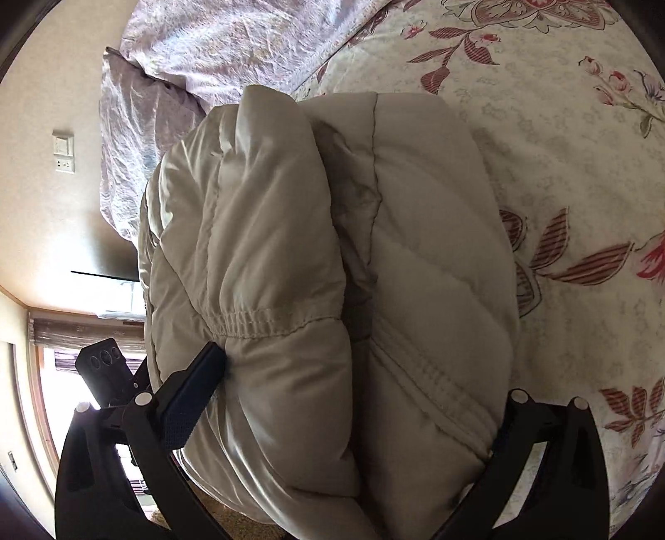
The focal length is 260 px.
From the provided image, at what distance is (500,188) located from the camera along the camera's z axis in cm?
10.1

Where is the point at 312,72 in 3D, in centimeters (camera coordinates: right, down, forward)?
(-2.3, -23.6, 23.9)

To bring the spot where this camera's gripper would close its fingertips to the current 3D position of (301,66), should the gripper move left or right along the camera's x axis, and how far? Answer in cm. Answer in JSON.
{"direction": "left", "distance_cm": 3.8}

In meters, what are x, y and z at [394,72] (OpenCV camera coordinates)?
(0.049, -0.156, 0.153)

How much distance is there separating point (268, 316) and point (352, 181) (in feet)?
0.193

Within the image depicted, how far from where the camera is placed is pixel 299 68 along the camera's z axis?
24.1cm

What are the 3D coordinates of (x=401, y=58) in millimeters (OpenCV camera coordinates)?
(56, -170, 148)

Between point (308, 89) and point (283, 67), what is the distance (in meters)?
0.057

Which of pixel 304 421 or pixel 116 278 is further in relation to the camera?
pixel 116 278

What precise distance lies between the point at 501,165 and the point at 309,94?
226 mm

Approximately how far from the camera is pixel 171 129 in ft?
1.068

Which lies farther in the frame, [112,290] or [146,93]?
[112,290]

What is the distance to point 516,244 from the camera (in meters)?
0.094

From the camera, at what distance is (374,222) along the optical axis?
0.299 feet

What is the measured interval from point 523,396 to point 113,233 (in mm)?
1306

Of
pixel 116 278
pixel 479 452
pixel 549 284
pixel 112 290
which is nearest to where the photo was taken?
pixel 479 452

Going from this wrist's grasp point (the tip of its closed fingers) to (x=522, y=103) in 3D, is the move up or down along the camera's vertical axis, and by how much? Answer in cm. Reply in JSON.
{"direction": "up", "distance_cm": 12.7}

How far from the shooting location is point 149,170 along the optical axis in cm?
40.1

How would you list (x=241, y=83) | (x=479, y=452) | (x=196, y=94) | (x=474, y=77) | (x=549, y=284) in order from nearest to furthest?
1. (x=479, y=452)
2. (x=549, y=284)
3. (x=474, y=77)
4. (x=241, y=83)
5. (x=196, y=94)

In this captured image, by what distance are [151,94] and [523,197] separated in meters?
0.506

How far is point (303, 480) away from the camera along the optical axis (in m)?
0.062

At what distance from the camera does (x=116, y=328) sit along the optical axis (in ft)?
8.267

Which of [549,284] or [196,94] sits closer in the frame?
[549,284]

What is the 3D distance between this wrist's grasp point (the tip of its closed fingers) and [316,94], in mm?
245

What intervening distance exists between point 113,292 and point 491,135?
12.442ft

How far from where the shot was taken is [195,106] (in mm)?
320

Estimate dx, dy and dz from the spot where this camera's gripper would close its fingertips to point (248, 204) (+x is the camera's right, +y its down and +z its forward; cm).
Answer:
(-3.0, -5.9, -4.6)
